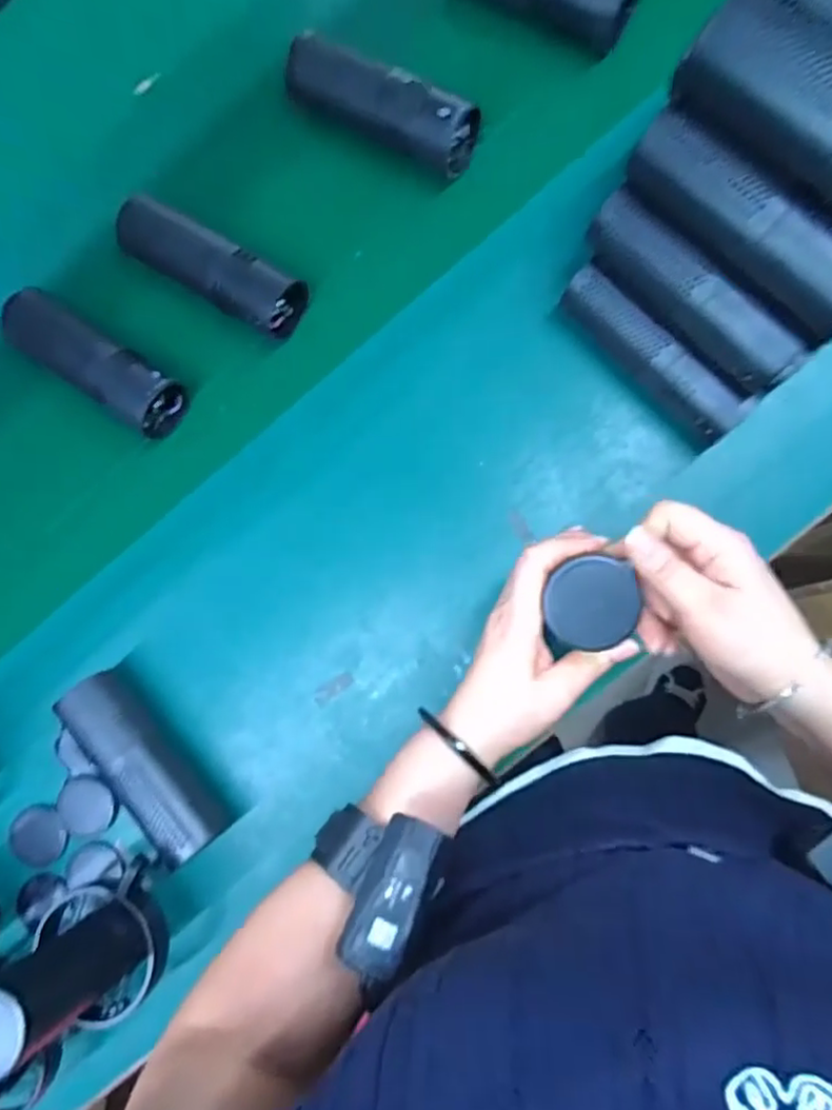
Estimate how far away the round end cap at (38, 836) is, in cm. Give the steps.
Endpoints: (38, 804), (38, 868)
Real size ≈ 5.5 cm
Size in the image = 868 - 804 = 64 px
Focal length ≈ 670 px
Depth = focal length · real size / size in the image = 670 · 5.5 / 64 = 57.6 cm
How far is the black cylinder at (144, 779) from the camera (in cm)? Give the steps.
Endpoints: (81, 680), (205, 847)
Real size ≈ 16.8 cm
Size in the image = √((205 - 81)² + (847 - 680)²) = 208 px
Depth = focal length · real size / size in the image = 670 · 16.8 / 208 = 54.1 cm
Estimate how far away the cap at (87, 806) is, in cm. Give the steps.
Endpoints: (56, 806), (118, 806)
Real size ≈ 5.2 cm
Size in the image = 118 - 56 = 62 px
Depth = focal length · real size / size in the image = 670 · 5.2 / 62 = 56.2 cm
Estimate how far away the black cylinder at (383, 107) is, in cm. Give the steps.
Endpoints: (287, 54), (475, 148)
Real size ≈ 17.2 cm
Size in the image = √((475 - 287)² + (148 - 54)²) = 210 px
Depth = focal length · real size / size in the image = 670 · 17.2 / 210 = 54.9 cm
